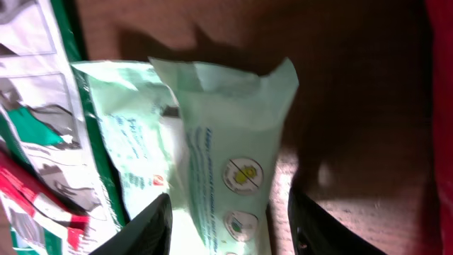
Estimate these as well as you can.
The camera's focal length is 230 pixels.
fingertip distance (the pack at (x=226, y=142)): 36 mm.
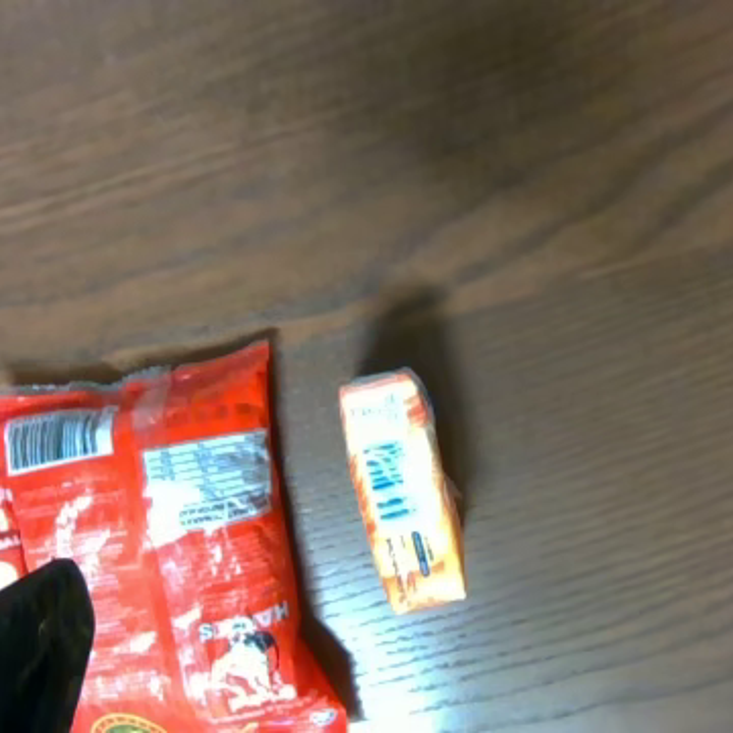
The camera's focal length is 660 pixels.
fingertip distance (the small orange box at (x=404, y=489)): 113 mm.
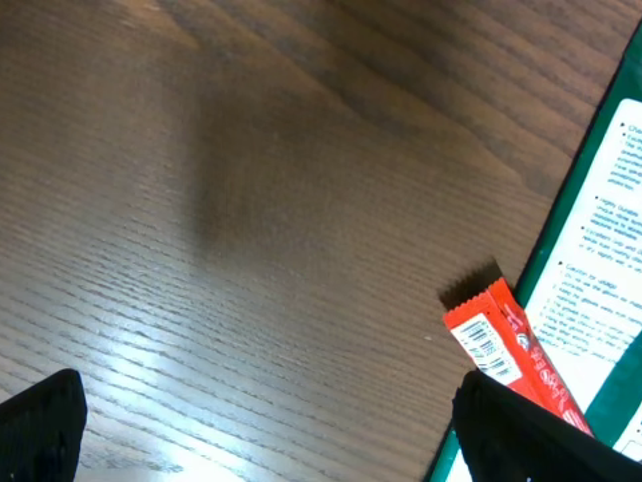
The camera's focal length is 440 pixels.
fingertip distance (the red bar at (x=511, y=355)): 144 mm.
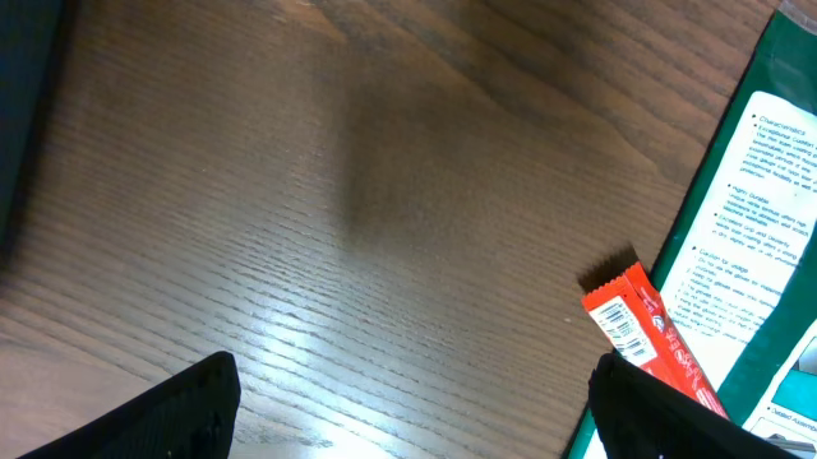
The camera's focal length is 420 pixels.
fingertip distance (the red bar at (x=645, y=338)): 143 mm.
